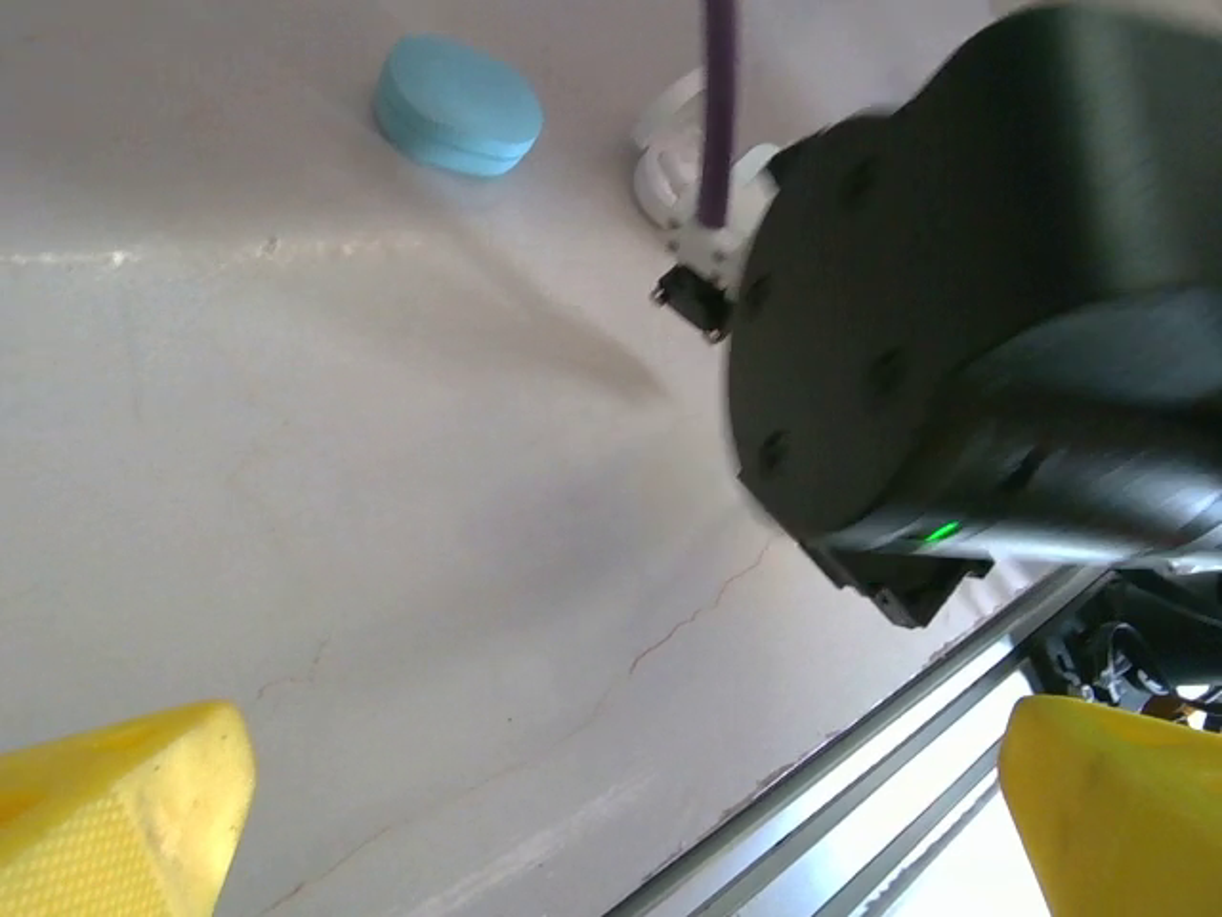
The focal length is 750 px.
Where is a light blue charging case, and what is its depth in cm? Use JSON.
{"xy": [455, 109], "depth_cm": 26.0}
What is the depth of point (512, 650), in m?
0.244
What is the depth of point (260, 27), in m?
0.257
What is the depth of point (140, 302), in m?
0.211
